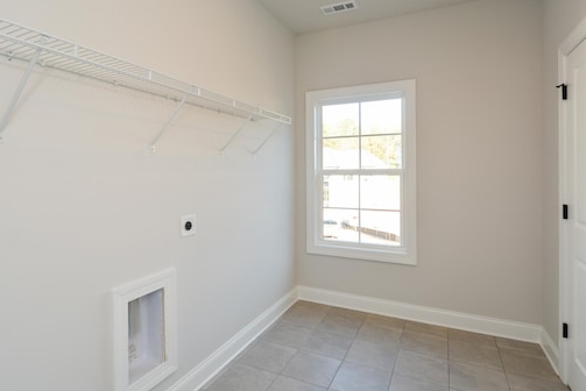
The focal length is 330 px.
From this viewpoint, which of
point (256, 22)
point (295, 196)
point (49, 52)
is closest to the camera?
point (49, 52)

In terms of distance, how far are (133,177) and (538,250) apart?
3.00m

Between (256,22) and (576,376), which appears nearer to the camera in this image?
(576,376)

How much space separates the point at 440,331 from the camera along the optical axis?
2.92 metres

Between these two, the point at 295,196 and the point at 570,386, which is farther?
the point at 295,196

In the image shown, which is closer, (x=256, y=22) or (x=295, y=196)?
(x=256, y=22)

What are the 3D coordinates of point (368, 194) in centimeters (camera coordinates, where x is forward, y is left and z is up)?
(327, -74, 1)

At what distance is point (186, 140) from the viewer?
198cm

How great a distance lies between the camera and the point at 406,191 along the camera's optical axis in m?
3.08

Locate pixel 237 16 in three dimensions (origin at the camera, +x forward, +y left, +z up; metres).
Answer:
(2.44, 0.43, 1.37)

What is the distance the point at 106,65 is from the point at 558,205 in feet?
9.20

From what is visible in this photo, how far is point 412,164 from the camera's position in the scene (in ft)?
9.91

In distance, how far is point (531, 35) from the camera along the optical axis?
2.61 m

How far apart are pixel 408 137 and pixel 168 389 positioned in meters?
2.65

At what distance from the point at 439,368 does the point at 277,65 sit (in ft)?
9.09

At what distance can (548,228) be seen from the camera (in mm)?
2553

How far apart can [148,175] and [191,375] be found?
4.19ft

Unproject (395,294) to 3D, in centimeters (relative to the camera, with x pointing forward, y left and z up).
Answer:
(317, -96, -93)

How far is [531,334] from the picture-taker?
9.01 feet

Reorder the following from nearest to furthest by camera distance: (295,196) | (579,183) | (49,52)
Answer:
(49,52)
(579,183)
(295,196)

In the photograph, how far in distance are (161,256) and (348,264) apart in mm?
2008

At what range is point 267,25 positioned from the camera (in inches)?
112

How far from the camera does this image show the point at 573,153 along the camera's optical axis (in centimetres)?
207
